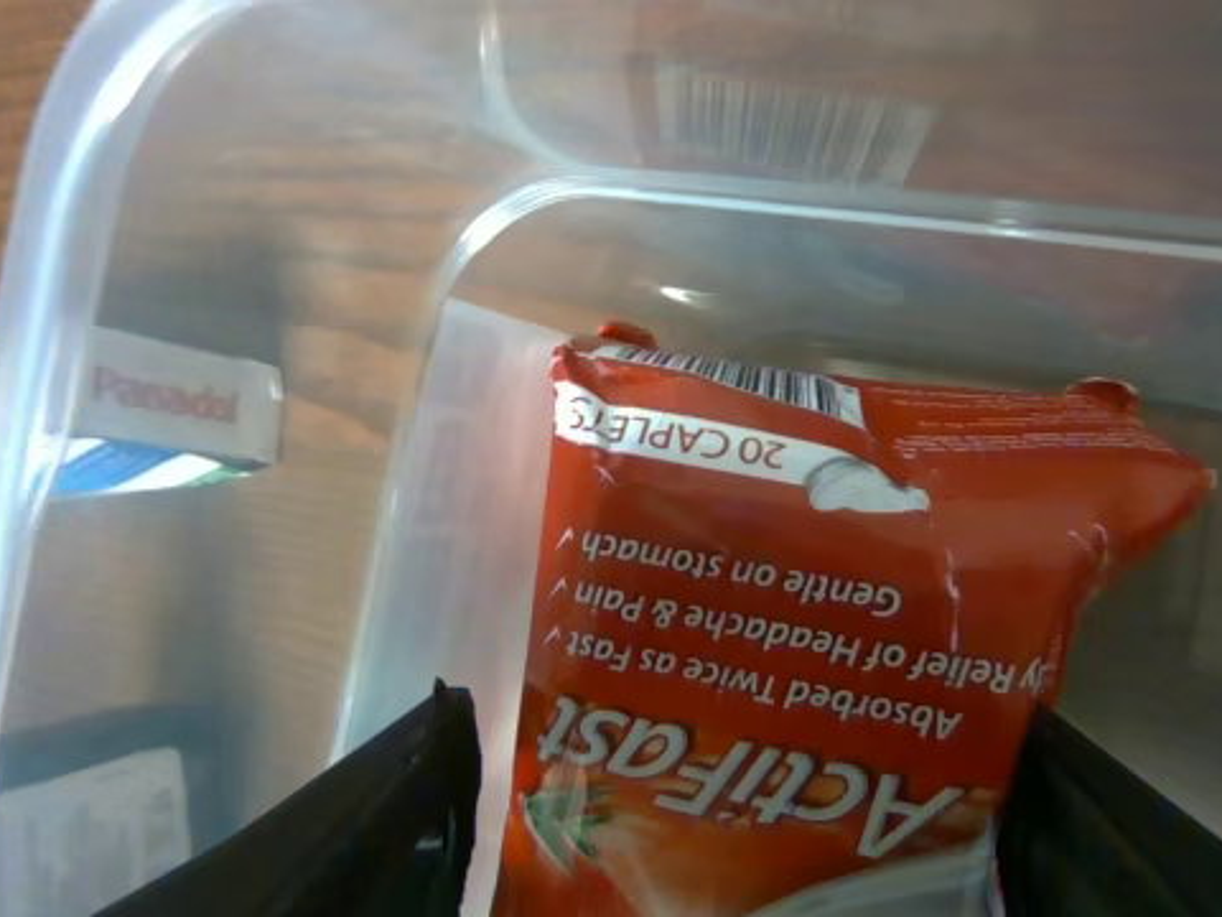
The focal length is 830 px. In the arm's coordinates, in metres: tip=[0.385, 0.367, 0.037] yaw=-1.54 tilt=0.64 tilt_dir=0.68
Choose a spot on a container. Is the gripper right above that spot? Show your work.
Container: at (1195, 194)
Going straight down, the gripper lands at: (731, 758)
Error right in the image: about 0.052 m
Error up in the image: about 0.074 m
Image right, in the arm's axes = (cos(yaw), sin(yaw)) = (cos(-1.54), sin(-1.54)) = (0.031, -1.000)
Image up, in the arm's axes = (-sin(yaw), cos(yaw)) = (1.000, 0.031)
Move = error right * image right + error up * image up = 0.052 * (0.031, -1.000) + 0.074 * (1.000, 0.031) = (0.076, -0.050) m
New position = tip + move = (0.385, 0.367) + (0.076, -0.050) = (0.461, 0.317) m
Distance to move = sqrt(0.076^2 + (-0.050)^2) = 0.091 m
Lined up (within 0.02 m)? 0.091 >= 0.02, so no
